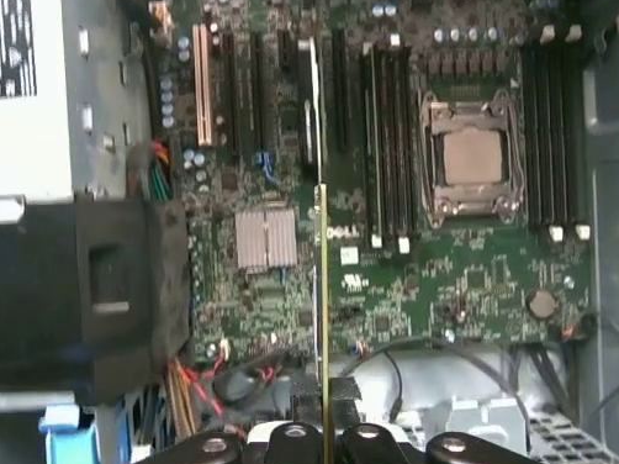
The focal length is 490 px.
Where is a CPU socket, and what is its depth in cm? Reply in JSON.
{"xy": [472, 168], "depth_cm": 36.5}
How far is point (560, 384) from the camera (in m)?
0.385
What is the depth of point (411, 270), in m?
0.372
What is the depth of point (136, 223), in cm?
24.8
